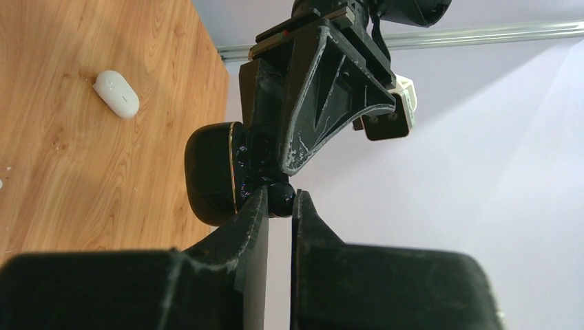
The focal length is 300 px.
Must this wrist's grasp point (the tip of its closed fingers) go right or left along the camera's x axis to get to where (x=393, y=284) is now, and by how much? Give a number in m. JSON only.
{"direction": "right", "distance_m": 0.017}

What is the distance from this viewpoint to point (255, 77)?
0.615 ft

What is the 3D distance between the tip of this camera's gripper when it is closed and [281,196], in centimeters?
0.2

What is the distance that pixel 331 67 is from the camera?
17.6cm

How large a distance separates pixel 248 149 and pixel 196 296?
0.374ft

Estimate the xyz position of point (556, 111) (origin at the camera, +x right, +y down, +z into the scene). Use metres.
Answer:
(0.637, -0.125, 0.696)

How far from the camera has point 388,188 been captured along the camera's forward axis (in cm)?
68.6

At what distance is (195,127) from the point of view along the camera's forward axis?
628 mm

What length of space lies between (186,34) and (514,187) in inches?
30.66

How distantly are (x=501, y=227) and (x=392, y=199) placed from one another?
9.01 inches

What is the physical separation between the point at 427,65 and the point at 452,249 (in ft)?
1.56

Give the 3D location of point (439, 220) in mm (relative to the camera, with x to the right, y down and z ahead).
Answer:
(331, 126, 646)

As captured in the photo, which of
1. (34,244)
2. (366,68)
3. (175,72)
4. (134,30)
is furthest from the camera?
(175,72)

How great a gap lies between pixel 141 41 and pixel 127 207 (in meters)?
0.25

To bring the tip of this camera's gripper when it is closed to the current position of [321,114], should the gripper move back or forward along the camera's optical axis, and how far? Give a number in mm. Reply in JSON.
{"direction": "forward", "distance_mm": 25}

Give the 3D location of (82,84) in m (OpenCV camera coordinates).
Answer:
(-0.239, -0.092, 0.339)

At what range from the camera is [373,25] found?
0.23 metres

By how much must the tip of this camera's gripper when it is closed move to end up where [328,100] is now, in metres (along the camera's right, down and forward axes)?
(0.029, -0.056, 0.027)

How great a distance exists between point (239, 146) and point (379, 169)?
60.7 cm

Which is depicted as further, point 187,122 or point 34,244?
point 187,122

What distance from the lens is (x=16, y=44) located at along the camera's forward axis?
268 mm

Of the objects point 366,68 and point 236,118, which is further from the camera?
point 236,118

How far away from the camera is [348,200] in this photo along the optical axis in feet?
2.26

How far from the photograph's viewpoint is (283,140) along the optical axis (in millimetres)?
155

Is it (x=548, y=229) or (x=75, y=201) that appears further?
(x=548, y=229)

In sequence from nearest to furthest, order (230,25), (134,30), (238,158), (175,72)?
(238,158), (134,30), (175,72), (230,25)

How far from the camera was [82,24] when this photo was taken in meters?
0.34
